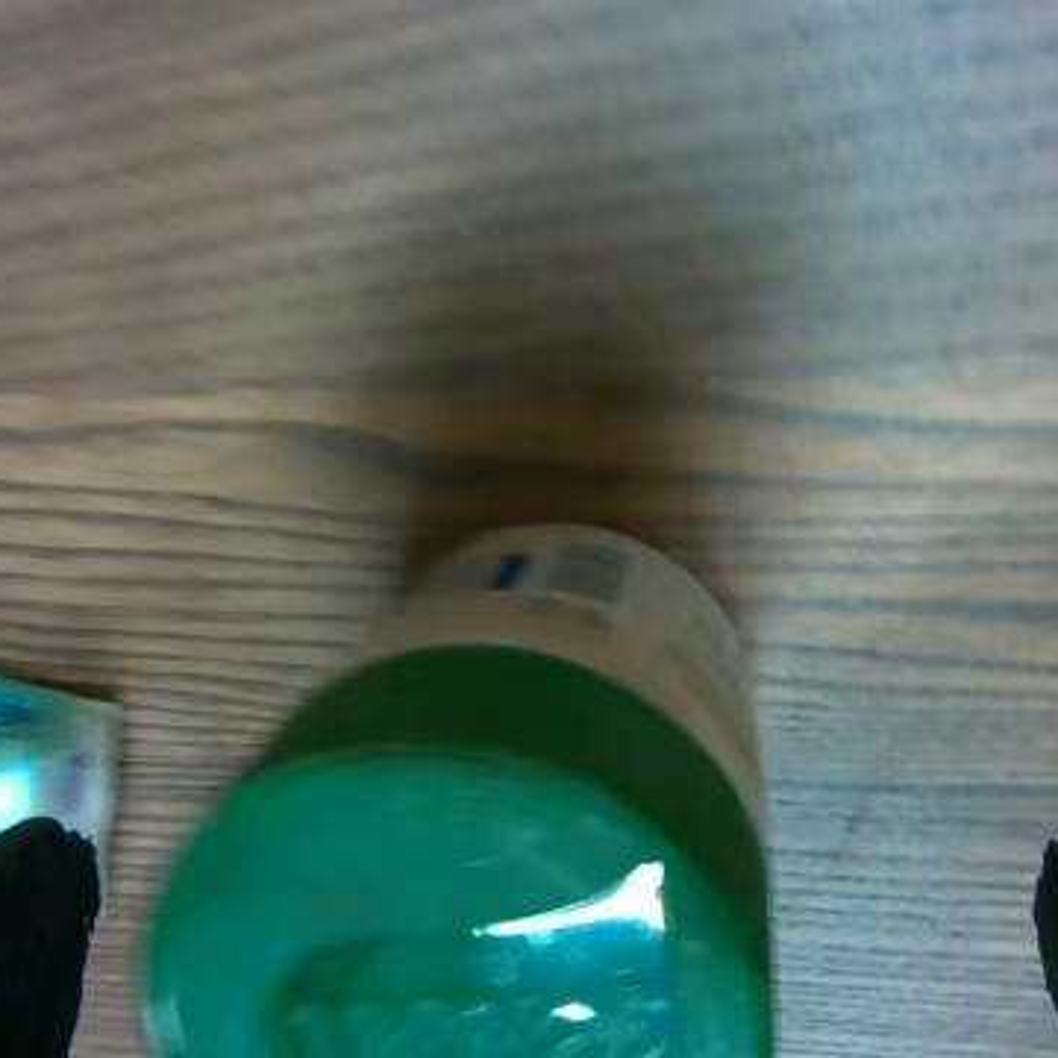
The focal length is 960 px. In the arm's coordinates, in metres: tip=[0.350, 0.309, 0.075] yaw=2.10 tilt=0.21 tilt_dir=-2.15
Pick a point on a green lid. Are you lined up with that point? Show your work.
Green lid: pixel (433, 900)
Where the gripper would land: (583, 874)
Offset right in the picture ≈ -0.013 m
Offset up in the picture ≈ 0.004 m
Picture right, in the arm's axes = (cos(yaw), sin(yaw)) = (cos(2.10), sin(2.10)) = (-0.505, 0.863)
Picture up, in the arm's axes = (-sin(yaw), cos(yaw)) = (-0.863, -0.505)
Move = offset right × picture right + offset up × picture up = -0.013 × (-0.505, 0.863) + 0.004 × (-0.863, -0.505) = (0.003, -0.013) m
Target = tip + move = (0.350, 0.309) + (0.003, -0.013) = (0.353, 0.296) m
Distance to move = √(0.003² + (-0.013)²) = 0.013 m
Lined up (within 0.02 m)? 0.013 < 0.02, so yes
